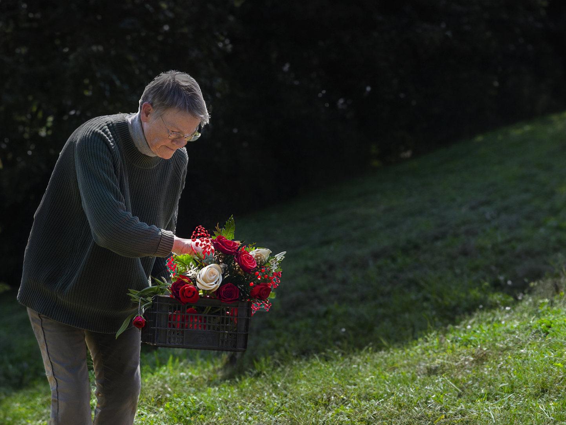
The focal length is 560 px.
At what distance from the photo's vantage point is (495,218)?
7.73m

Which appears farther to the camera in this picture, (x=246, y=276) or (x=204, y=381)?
(x=204, y=381)

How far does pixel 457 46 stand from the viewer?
14.1 meters

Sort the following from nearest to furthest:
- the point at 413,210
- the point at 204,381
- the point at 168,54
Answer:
the point at 204,381, the point at 168,54, the point at 413,210

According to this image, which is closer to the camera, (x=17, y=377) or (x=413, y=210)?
(x=17, y=377)

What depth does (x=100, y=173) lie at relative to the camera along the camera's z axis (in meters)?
2.07

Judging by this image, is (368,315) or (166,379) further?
(368,315)

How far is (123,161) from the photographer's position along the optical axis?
2255 mm

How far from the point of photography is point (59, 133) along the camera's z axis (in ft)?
23.3

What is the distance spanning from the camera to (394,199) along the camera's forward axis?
33.8 ft

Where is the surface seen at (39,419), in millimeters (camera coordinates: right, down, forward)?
(-1793, 1524, 4072)

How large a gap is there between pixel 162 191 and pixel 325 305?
12.3ft

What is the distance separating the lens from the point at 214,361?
4566 millimetres

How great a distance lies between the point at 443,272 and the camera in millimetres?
6050

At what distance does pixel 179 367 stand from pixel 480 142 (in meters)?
11.0

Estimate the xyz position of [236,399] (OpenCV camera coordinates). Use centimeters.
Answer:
(-30, 120, 359)

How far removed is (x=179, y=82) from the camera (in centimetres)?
210

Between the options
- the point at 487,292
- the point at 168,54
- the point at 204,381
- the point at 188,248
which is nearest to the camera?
the point at 188,248

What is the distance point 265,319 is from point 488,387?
302 centimetres

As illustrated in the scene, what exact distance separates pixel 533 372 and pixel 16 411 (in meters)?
3.86

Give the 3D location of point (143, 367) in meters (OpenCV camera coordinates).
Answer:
(-1.15, 1.28, 4.60)

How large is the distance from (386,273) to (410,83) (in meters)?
9.09

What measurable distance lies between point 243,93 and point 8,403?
703 cm
